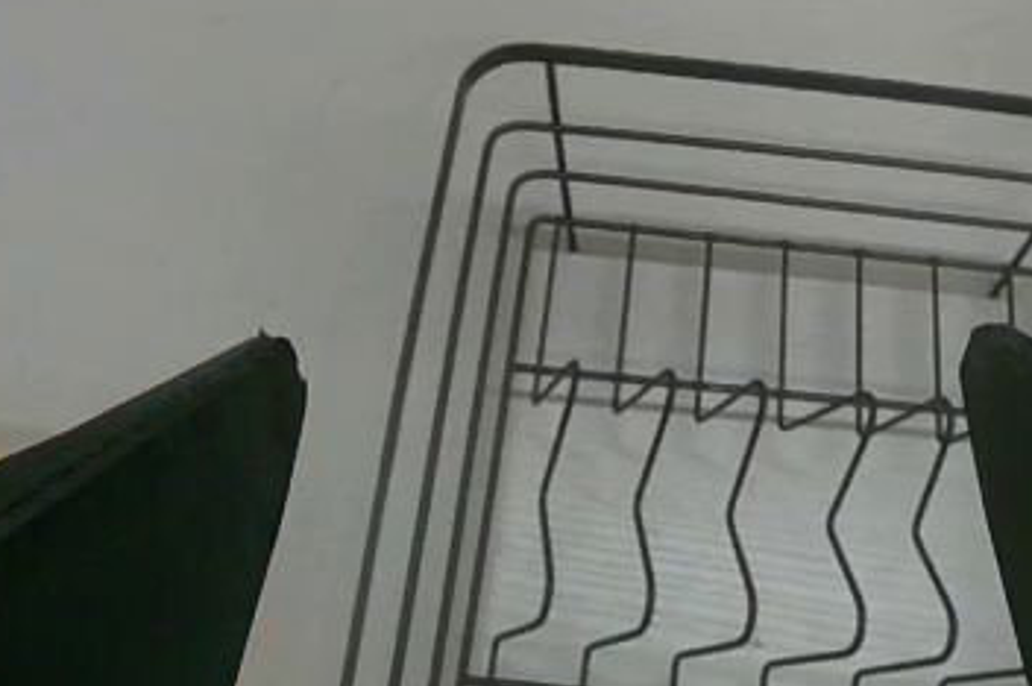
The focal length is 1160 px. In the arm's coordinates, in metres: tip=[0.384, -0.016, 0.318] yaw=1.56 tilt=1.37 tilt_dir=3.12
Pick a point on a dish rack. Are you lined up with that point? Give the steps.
Dish rack: pixel (681, 637)
Going straight down, the gripper lands at: (592, 654)
Gap right in the image ≈ 0.031 m
Gap up in the image ≈ 0.005 m
Image right, in the arm's axes = (cos(yaw), sin(yaw)) = (cos(1.56), sin(1.56)) = (0.011, 1.000)
Image up, in the arm's axes = (-sin(yaw), cos(yaw)) = (-1.000, 0.011)
Move = gap right × image right + gap up × image up = 0.031 × (0.011, 1.000) + 0.005 × (-1.000, 0.011) = (-0.005, 0.031) m
Target = tip + move = (0.384, -0.016) + (-0.005, 0.031) = (0.379, 0.015) m
Distance to move = √((-0.005)² + 0.031²) = 0.031 m
Lined up (within 0.02 m)? 0.031 ≥ 0.02, so no
